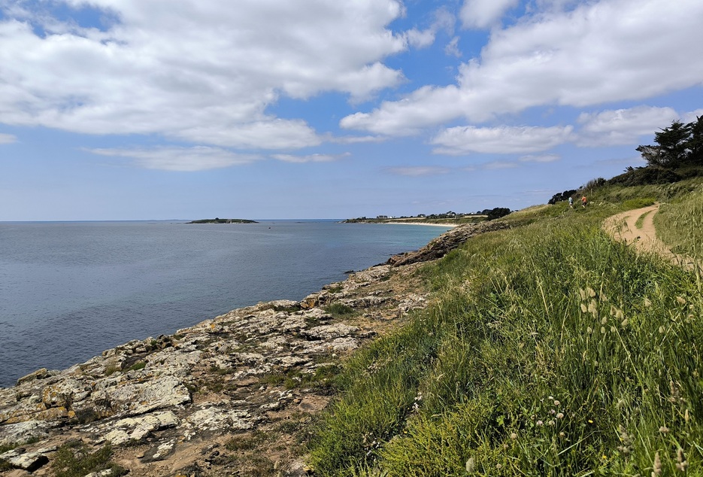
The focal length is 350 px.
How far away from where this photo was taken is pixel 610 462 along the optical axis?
2.89 metres

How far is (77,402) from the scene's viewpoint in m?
10.4

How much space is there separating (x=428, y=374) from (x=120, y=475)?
231 inches

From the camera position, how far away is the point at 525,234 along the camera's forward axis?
51.1 feet

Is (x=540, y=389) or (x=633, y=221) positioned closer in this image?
(x=540, y=389)

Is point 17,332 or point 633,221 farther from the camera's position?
point 17,332

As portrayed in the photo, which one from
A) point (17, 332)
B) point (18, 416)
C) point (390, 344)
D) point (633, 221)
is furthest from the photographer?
point (17, 332)

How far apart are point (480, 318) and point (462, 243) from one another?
2563 cm

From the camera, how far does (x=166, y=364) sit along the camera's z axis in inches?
495

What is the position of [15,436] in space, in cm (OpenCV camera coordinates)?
(-792, 467, 827)

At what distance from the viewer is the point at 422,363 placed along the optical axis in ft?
21.7

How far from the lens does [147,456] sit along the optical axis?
6.93 metres

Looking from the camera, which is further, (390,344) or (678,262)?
(390,344)

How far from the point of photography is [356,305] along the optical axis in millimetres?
18156

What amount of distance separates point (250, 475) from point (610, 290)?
6.21 metres

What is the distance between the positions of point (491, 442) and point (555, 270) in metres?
4.42

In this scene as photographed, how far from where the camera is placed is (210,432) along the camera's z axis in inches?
300

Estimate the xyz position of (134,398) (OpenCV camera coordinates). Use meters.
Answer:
(-6.31, 4.64, 10.20)

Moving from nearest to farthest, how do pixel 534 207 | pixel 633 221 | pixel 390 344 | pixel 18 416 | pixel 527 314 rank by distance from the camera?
pixel 527 314 < pixel 390 344 < pixel 18 416 < pixel 633 221 < pixel 534 207

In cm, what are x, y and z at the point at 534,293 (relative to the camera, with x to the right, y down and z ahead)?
(306, 91, 586)

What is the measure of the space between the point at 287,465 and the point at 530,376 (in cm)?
418

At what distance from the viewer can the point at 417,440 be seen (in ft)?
12.9

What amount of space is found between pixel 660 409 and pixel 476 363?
2.44 m
